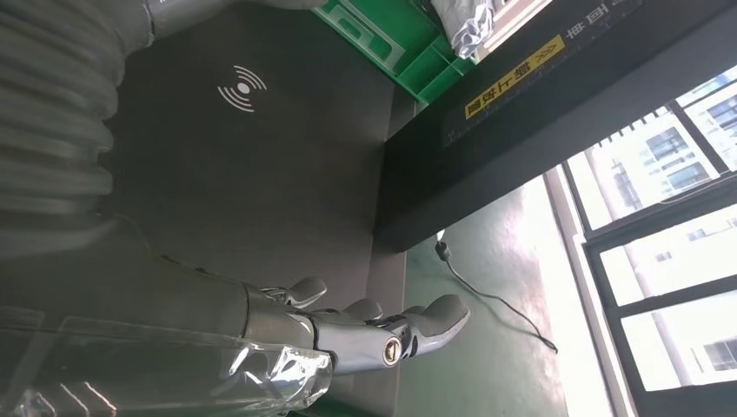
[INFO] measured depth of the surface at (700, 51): 0.196 metres
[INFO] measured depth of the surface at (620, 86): 0.214 metres
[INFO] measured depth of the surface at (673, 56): 0.199 metres
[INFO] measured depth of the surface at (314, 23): 0.456 metres
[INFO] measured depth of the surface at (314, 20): 0.461 metres
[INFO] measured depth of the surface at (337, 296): 0.280 metres
